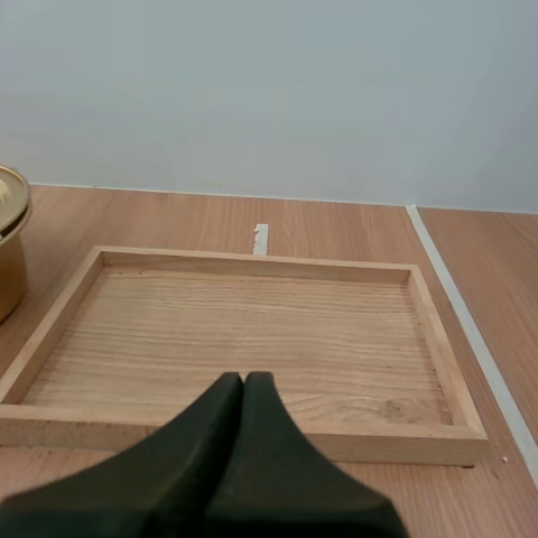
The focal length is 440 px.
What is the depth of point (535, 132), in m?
0.446
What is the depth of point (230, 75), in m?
0.409
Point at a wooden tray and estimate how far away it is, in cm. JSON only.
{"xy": [147, 324], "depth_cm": 29.8}
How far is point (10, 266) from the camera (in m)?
0.289
